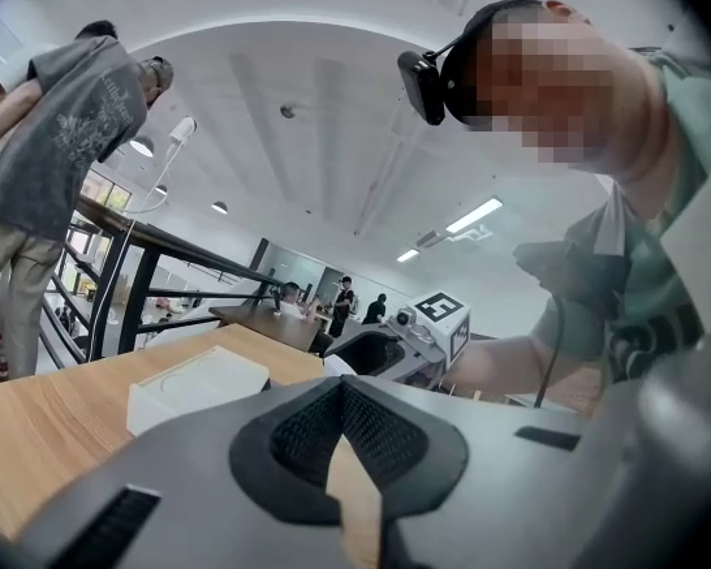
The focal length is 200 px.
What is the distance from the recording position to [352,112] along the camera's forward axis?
225.9cm

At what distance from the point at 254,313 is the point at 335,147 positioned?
3.212 meters

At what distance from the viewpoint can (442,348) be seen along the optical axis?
229mm

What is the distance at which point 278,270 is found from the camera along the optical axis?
17.514 ft

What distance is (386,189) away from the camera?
356.7 centimetres

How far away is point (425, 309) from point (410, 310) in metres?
0.020

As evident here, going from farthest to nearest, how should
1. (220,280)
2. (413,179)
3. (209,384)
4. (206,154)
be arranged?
(220,280), (206,154), (413,179), (209,384)

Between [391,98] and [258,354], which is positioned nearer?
[258,354]

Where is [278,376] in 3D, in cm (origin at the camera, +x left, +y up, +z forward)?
(23.1, -28.5, 54.0)

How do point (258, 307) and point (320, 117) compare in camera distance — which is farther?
point (320, 117)

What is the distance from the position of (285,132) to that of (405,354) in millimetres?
4268

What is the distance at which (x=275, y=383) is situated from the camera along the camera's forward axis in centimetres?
38.8

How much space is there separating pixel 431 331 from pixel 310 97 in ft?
11.280

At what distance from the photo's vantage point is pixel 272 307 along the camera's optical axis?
1.907 meters

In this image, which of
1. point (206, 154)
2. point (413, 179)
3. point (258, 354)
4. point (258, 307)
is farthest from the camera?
point (206, 154)

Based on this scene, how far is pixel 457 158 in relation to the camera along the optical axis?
93.09 inches

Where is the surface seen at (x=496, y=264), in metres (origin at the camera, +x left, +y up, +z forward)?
(-3.000, 0.385, 3.734)

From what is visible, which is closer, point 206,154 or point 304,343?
point 304,343

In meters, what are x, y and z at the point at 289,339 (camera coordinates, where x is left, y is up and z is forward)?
(0.371, -0.316, 1.061)

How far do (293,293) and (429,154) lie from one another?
275.9 centimetres

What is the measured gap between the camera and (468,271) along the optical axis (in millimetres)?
4650

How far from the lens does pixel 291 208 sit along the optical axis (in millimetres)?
5443

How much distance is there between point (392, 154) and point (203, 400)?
133.47 inches
